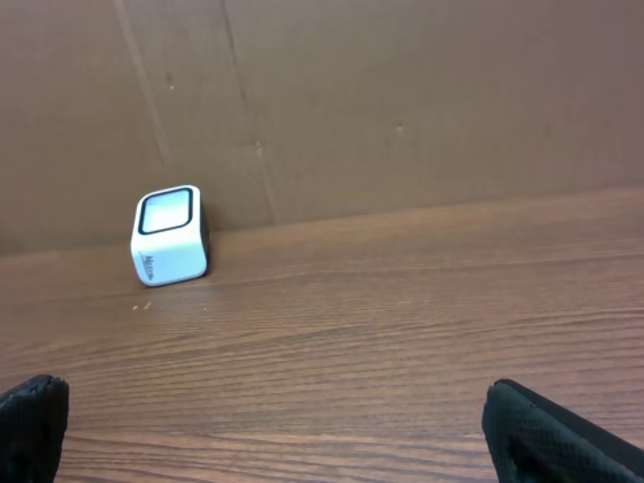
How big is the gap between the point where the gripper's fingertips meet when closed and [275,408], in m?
0.26

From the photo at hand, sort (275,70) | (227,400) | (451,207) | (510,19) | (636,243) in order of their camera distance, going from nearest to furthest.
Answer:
(227,400)
(636,243)
(510,19)
(275,70)
(451,207)

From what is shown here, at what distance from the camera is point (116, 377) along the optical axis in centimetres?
39.1

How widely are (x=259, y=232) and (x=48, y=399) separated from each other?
555mm

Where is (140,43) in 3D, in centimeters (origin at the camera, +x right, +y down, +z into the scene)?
(-24.2, -26.4, 55.4)

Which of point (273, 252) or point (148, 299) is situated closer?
point (148, 299)

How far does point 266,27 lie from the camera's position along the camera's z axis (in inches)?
20.90

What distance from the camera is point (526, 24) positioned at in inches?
19.84

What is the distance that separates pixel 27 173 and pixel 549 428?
2.646 ft

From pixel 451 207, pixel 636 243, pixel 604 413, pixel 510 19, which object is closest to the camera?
pixel 604 413

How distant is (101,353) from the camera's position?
426 millimetres

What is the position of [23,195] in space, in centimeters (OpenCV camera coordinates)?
(-51.1, -7.9, 69.3)

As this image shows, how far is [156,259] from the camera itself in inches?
20.30

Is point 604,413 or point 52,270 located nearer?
point 604,413

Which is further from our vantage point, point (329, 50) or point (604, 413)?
point (329, 50)

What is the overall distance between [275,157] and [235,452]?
0.41m

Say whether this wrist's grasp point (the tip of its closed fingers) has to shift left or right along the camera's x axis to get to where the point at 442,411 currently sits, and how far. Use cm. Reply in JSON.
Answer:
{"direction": "right", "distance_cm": 9.2}

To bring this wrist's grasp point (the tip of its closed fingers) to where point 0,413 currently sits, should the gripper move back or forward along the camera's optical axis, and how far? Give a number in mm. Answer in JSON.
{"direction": "back", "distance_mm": 25}

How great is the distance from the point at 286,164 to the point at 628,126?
414mm

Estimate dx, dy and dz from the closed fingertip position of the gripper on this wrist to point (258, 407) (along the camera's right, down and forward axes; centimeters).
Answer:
(-4.0, 9.5, 24.2)

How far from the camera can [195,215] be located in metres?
0.54

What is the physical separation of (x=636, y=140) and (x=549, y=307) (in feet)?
0.97

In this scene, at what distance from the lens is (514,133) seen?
56.1 centimetres

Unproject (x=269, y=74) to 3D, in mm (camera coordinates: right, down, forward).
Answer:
(-69, -216, 557)

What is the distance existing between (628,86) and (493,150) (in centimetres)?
15.1

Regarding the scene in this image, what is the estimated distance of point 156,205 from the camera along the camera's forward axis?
0.56 m

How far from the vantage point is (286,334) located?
1.356 feet
